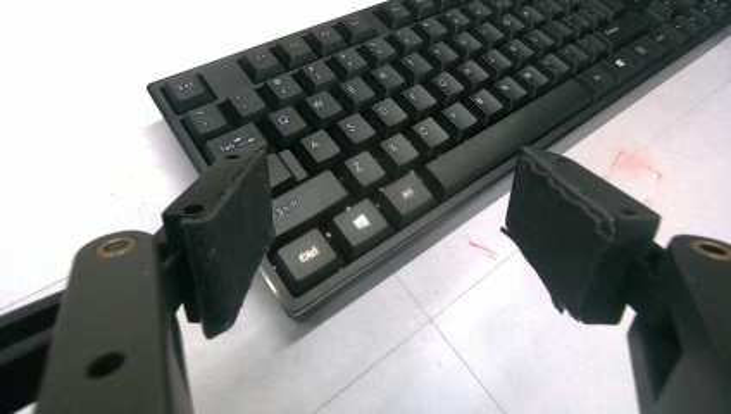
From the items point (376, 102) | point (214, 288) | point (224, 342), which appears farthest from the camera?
point (376, 102)

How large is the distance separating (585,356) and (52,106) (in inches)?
10.29

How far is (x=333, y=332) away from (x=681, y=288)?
4.16 inches

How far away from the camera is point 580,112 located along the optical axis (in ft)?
0.650

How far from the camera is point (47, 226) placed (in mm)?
147

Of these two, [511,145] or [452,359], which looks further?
[511,145]

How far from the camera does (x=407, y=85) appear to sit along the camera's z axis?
7.41 inches

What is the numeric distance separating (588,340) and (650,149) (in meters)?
0.129

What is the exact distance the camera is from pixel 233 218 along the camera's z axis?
0.084 metres

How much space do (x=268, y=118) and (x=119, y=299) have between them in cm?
11.6

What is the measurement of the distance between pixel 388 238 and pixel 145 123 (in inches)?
5.16

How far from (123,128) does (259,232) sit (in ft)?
0.408

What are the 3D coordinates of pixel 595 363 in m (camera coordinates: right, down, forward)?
(0.089, 0.061, 0.144)

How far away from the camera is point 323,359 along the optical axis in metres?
0.134

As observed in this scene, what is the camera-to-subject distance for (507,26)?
0.218 m

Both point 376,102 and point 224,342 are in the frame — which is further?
point 376,102

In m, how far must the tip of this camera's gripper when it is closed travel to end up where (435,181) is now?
0.058

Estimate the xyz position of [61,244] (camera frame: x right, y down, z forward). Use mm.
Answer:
(-119, 14, 144)

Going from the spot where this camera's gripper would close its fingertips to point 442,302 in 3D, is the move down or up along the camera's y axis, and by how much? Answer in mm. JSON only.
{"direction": "down", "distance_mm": 43}

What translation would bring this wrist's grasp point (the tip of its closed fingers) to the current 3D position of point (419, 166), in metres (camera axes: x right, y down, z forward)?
(0.019, -0.013, 0.059)

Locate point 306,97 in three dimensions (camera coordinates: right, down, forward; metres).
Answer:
(-0.028, -0.052, 0.176)

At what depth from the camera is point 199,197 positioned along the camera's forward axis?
3.16 inches

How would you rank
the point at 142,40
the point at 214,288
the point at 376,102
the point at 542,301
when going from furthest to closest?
the point at 142,40
the point at 376,102
the point at 542,301
the point at 214,288

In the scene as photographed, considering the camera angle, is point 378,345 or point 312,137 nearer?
point 378,345

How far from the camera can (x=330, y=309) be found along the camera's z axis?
143 millimetres

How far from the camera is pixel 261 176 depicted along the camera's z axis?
3.96 inches

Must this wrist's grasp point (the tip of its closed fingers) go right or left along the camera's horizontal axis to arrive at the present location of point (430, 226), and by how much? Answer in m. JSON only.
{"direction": "right", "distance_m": 0.022}
